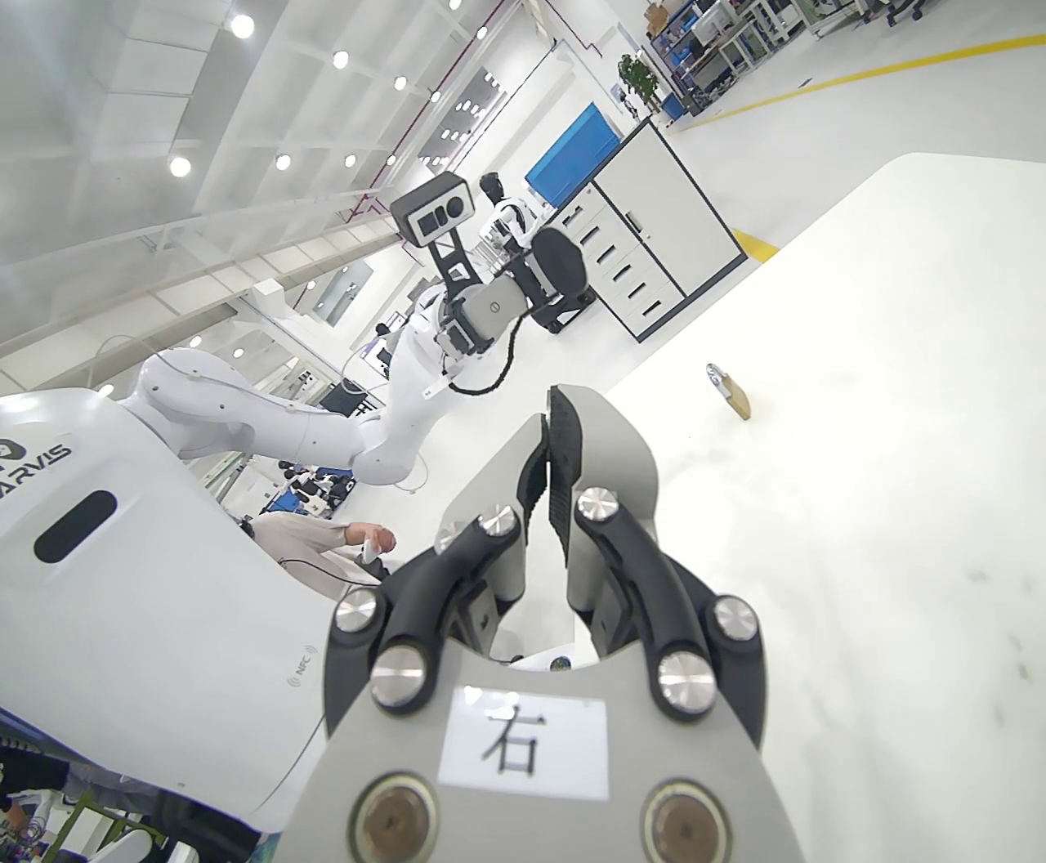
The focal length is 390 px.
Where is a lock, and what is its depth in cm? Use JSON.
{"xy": [728, 390], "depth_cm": 38.9}
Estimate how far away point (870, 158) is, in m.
1.860
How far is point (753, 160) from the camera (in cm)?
311.5
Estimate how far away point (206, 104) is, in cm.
309.4
